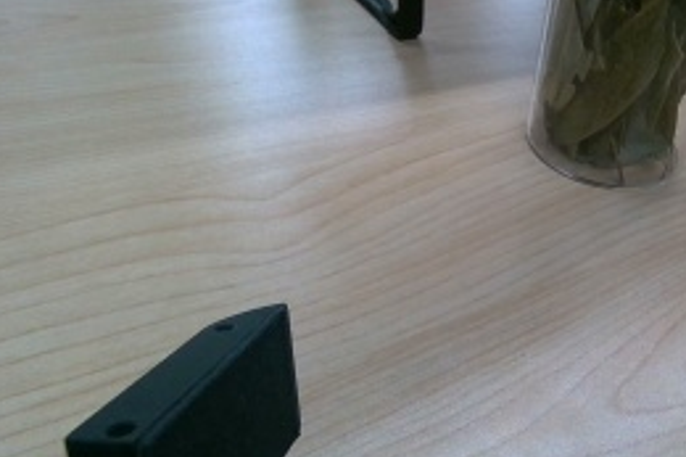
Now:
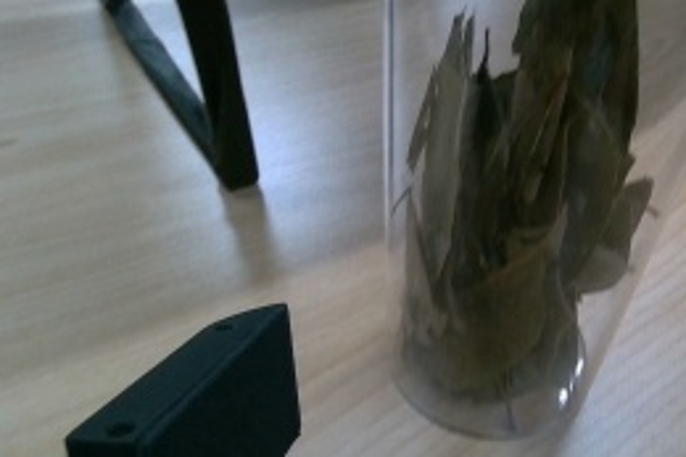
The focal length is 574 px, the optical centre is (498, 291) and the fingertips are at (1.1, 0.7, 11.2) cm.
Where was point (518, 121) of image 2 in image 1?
out of view
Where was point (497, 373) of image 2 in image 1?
[618, 113]
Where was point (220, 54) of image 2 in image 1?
out of view
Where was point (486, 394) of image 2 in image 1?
[604, 155]
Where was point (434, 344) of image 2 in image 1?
[574, 95]
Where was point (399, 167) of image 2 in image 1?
out of view
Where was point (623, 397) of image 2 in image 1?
out of view
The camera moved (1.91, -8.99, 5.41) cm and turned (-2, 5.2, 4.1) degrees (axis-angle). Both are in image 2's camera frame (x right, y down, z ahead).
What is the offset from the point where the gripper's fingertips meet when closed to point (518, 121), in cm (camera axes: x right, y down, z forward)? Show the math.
Match in image 1: out of view, so can't triangulate
Depth by eye ≈ 10.3 cm
Right of the camera = (x - centre x) × depth / focal length = (518 - 498) × 10.3 / 574 = 0.4 cm
Down from the camera = (y - centre y) × depth / focal length = (121 - 291) × 10.3 / 574 = -3.1 cm
From the fingertips = (right, down, depth) - fingertips = (0.4, -3.1, 10.3) - (1.1, 0.7, 11.2) = (-0.7, -3.8, -0.9) cm
Is that point where the fingertips would close? no
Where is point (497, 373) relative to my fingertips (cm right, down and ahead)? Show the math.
Match in image 1: (618, 113)
Lens distortion: small
Without the rotation = (618, 113) rotated by (2, -5.2, -4.1) degrees = (552, 87)
Disparity in y = 87 - 373 = -286 px
Pixels from centre = 87 - 291 = -204 px
Depth = (focal length × move down - pixels from centre × move ahead) / disparity = (574 × (-8.99) - (-204) × 5.41) / (-286) = (-5160.26 - (-1103.64)) / (-286) = -4056.62 / (-286) = 14.2 cm
Right of the camera = (x - centre x) × depth / focal length = (497 - 498) × 14.2 / 574 = 0.0 cm
Down from the camera = (y - centre y) × depth / focal length = (373 - 291) × 14.2 / 574 = 2.0 cm
From the fingertips = (right, down, depth) - fingertips = (0.0, 2.0, 14.2) - (1.1, 0.7, 11.2) = (-1.1, 1.3, 3.0) cm
Is that point where the fingertips would close? no
